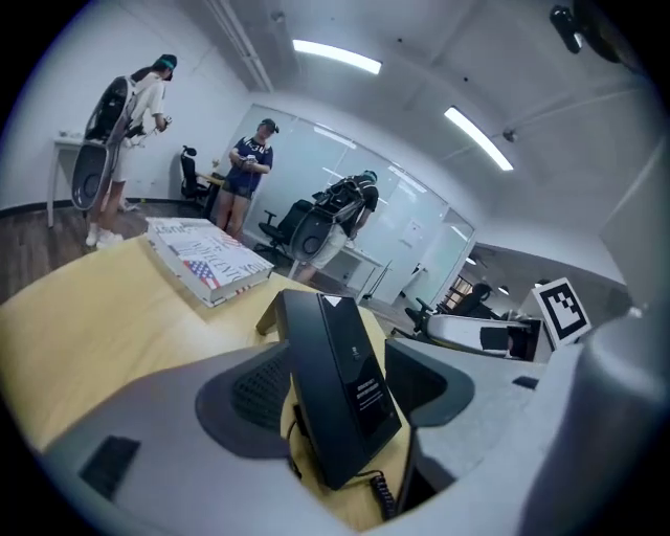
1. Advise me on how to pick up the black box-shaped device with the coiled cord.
Grip its sides gently and avoid tugging the cord.
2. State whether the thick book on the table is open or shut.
shut
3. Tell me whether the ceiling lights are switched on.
Yes, the ceiling lights are on.
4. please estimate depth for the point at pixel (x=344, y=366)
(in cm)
14
